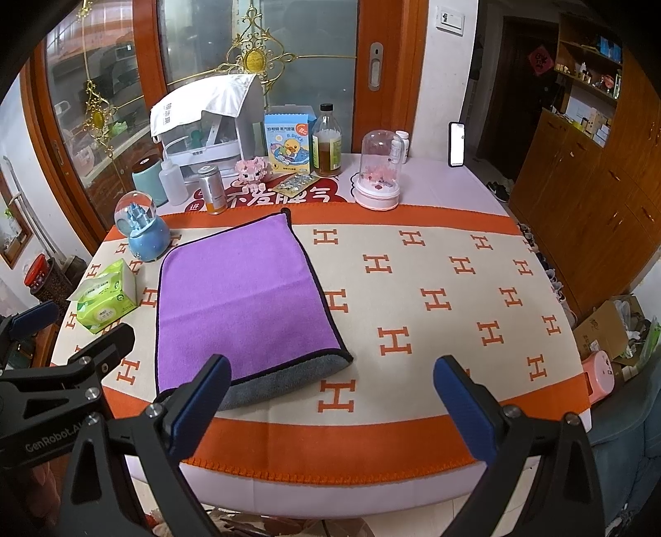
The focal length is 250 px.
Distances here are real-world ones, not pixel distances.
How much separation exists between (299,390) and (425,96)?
824mm

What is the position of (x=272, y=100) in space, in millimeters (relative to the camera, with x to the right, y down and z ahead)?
(-180, -561, 610)

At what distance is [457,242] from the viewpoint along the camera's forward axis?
1.583 ft

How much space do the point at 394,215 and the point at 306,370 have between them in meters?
0.382

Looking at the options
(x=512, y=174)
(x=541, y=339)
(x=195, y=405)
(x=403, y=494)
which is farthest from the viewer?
(x=512, y=174)

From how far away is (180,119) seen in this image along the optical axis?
45.0cm

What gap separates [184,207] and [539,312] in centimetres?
85.7

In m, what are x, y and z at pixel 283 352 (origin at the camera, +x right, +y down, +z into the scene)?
(-0.067, 0.095, 0.335)

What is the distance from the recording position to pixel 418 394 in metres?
0.302

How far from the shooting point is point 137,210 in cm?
38.1

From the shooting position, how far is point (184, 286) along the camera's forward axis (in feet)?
1.306

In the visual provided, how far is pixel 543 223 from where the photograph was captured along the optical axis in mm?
1423

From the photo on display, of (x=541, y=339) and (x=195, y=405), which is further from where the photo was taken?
(x=541, y=339)

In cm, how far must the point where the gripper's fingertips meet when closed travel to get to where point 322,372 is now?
19.2

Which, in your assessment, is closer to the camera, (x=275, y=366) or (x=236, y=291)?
(x=275, y=366)

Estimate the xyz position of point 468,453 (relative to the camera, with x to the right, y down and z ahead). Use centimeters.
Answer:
(18.2, 22.6, 24.4)

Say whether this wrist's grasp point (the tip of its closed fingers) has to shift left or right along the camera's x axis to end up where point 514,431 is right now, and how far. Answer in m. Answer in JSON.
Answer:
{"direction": "right", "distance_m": 0.059}

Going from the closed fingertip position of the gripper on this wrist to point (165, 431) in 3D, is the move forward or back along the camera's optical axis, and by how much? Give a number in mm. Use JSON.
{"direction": "back", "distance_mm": 68}

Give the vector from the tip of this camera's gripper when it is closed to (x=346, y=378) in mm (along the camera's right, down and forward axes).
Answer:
(19, 88, 189)

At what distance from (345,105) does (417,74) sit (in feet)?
0.811

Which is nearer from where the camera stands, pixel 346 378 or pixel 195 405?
pixel 195 405

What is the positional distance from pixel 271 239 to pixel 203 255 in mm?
138

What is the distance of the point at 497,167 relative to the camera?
91.72 inches

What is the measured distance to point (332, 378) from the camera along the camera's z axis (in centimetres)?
31.9

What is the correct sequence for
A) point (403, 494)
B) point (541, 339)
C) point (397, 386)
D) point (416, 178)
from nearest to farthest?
point (403, 494), point (397, 386), point (541, 339), point (416, 178)

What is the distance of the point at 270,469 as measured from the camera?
0.788ft

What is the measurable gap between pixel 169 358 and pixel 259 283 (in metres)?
0.195
